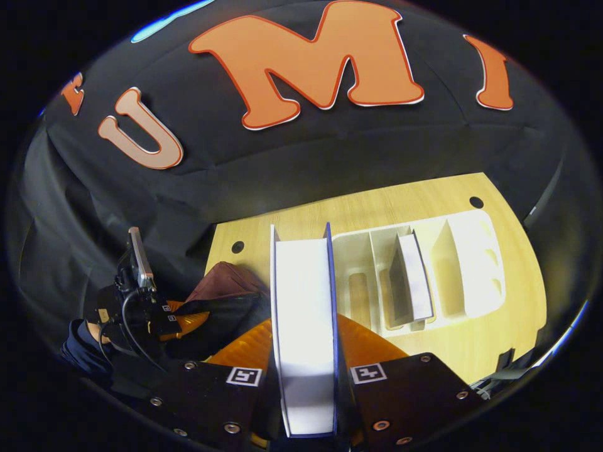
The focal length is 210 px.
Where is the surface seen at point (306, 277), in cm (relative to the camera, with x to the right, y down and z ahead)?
(0.3, 3.4, 11.2)

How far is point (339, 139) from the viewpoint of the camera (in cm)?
40.2

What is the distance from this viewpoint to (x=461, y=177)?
54.8 centimetres

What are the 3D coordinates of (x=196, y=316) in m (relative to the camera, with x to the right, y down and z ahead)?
(-0.172, 0.168, 0.267)

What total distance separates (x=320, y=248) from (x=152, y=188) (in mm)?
687

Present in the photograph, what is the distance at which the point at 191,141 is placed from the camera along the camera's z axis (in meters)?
0.376

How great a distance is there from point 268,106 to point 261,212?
455 mm

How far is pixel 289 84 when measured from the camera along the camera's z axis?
26.6 centimetres

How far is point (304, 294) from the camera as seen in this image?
107 millimetres

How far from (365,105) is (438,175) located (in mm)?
397

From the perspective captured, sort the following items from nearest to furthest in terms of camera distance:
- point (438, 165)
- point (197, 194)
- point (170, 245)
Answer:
point (438, 165), point (197, 194), point (170, 245)

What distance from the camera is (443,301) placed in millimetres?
344

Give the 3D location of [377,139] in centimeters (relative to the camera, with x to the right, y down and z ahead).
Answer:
(17.1, -22.5, 39.6)

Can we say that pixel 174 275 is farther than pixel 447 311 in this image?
Yes

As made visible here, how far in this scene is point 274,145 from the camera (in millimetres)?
416

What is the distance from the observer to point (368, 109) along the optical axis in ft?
1.040

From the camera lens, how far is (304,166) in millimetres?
491

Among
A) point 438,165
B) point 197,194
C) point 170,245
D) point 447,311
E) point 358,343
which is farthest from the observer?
point 170,245

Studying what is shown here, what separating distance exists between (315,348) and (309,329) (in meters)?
0.013

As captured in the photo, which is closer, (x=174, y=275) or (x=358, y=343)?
(x=358, y=343)

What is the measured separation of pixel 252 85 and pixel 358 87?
187 mm

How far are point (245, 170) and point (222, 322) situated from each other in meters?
0.409

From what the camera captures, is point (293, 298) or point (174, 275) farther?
point (174, 275)
